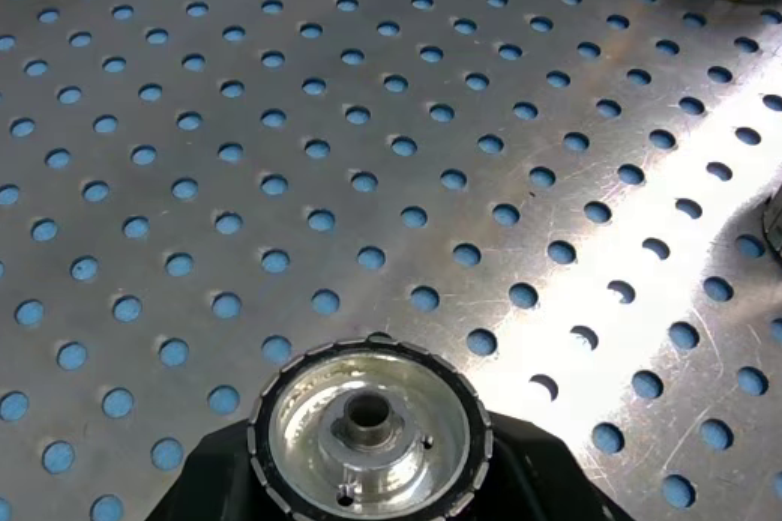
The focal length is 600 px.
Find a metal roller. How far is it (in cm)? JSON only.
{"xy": [369, 476], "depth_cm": 8.8}
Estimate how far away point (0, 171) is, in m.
0.156
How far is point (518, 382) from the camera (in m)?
0.125
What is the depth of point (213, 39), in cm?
17.5
